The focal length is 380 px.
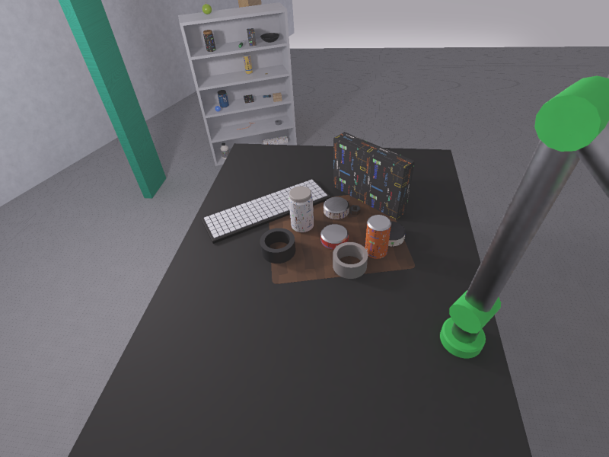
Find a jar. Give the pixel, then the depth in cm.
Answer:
(301, 209), 113.5 cm

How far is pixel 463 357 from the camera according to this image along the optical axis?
86.6cm

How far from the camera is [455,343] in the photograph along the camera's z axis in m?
0.86

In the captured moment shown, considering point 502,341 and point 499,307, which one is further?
point 502,341

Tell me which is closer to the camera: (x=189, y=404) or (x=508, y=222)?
(x=508, y=222)

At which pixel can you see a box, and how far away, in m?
(372,174), 1.199 m

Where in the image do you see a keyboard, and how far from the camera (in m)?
[256, 212], 1.268 m

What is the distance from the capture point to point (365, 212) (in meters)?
1.26

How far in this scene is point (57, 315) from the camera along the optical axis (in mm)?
2094

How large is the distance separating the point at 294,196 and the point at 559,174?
710 mm

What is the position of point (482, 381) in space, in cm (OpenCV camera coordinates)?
(39.3, 33.9, 83.0)

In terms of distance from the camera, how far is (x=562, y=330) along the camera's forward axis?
6.148 ft

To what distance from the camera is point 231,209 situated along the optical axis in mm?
1289

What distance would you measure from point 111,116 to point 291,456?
2.35m

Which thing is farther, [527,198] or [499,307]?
[499,307]

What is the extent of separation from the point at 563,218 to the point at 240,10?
256.7cm

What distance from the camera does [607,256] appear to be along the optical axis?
2.21 metres

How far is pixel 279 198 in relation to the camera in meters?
1.32

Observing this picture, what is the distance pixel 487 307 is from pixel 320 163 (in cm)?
90.1

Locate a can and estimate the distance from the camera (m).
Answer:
(333, 236), 1.138 m

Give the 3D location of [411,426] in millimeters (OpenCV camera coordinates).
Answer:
(220, 406, 771)
